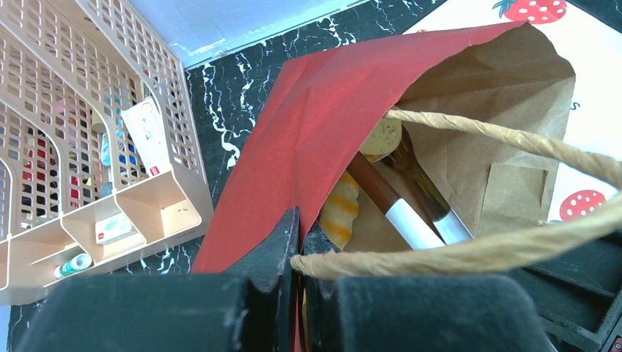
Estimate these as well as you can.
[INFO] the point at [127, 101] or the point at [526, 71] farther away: The point at [127, 101].
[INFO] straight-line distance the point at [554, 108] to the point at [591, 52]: 255 mm.
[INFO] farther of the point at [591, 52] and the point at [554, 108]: The point at [591, 52].
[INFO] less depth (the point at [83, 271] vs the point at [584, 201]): The point at [584, 201].
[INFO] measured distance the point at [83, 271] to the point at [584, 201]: 611 mm.
